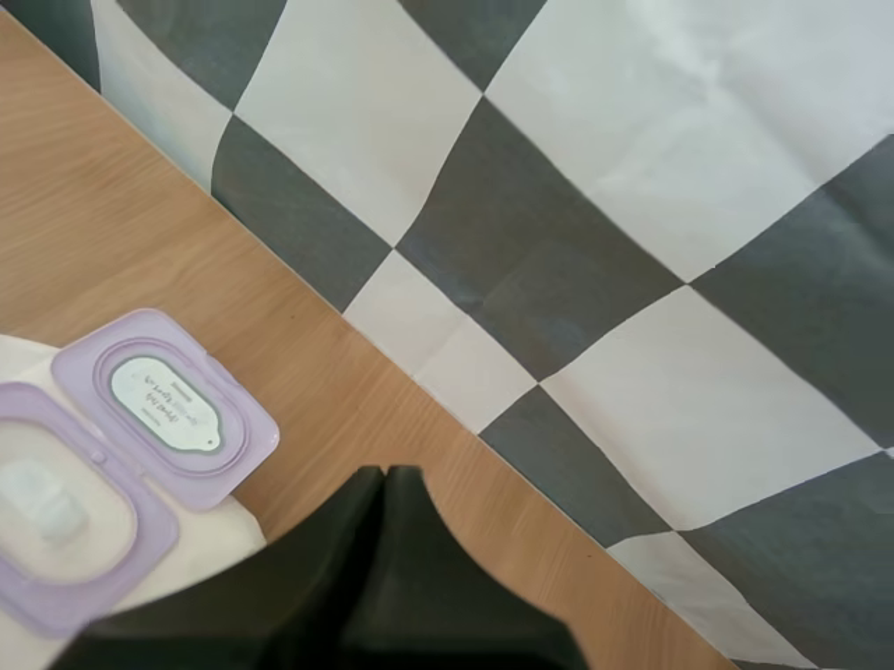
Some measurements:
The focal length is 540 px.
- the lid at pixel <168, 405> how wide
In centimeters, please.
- About 6.6 cm.
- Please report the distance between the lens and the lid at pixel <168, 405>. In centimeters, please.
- 28.6 cm or so.
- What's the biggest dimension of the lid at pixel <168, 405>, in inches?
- I'd guess 4.3 in.
